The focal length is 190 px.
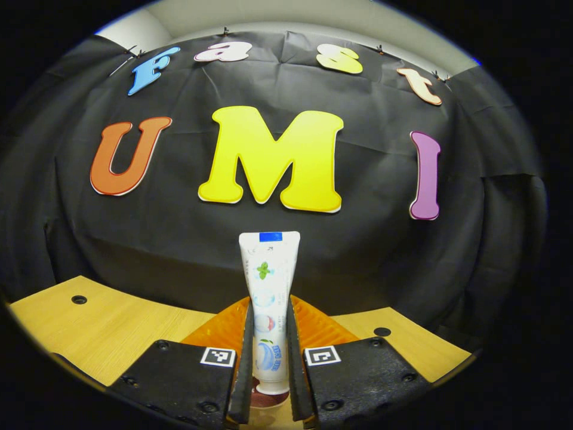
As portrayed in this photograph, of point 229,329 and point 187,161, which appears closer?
point 229,329

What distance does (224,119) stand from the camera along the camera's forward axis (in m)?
0.436

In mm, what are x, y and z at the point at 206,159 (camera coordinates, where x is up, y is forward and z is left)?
(164, 436, 203)

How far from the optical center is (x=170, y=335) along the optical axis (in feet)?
0.858

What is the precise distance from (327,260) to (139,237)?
500 millimetres

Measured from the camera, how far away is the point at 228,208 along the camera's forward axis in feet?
1.442

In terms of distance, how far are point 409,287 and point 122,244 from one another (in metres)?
0.924

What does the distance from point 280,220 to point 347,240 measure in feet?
0.602

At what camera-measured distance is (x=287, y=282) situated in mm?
121

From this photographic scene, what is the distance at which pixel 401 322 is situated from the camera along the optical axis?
41.0cm

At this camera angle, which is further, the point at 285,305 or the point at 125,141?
the point at 125,141

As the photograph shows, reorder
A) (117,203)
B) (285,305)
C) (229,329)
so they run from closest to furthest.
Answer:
(229,329), (285,305), (117,203)

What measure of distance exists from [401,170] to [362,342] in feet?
1.846

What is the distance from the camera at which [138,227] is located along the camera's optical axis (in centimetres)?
38.6

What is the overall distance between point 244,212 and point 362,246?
0.324 metres

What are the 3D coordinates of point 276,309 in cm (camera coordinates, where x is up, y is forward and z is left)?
(-7.3, 11.4, 0.6)

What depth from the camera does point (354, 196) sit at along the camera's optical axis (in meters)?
0.469

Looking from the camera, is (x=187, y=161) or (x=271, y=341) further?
(x=187, y=161)

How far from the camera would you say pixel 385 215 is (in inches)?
18.87

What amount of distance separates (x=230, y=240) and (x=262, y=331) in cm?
34.8

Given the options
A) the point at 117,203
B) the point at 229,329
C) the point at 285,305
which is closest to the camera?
the point at 229,329

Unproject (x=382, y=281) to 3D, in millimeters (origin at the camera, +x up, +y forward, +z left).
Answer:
(-233, 504, -303)

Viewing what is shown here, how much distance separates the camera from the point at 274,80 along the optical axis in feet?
1.475
